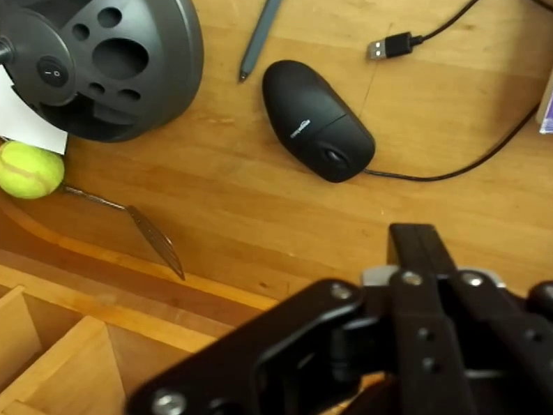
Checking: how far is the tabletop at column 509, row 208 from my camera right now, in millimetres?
392

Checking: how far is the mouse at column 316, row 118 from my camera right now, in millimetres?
380

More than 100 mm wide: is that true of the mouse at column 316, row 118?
No

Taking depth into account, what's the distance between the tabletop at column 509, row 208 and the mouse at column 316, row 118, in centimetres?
16.3

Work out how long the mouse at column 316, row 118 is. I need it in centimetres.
10.6

